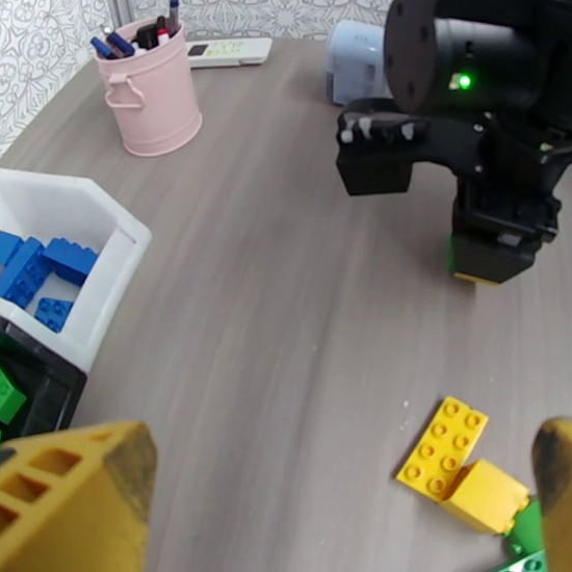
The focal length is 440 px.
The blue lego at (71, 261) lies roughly 286mm from the fingertips.
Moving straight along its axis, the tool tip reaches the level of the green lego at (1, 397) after 91mm.
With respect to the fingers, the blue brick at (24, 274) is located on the left.
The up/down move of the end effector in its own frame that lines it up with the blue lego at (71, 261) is 61mm down.
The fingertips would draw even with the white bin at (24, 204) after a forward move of 231mm.
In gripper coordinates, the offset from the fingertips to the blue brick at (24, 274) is 257mm left, 70mm down and 183mm forward.
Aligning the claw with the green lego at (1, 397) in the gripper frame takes 249mm left and 122mm down.
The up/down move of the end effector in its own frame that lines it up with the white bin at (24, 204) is 27mm down.
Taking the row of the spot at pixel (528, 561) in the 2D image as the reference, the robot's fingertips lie above it.
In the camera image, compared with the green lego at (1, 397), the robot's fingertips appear lower.
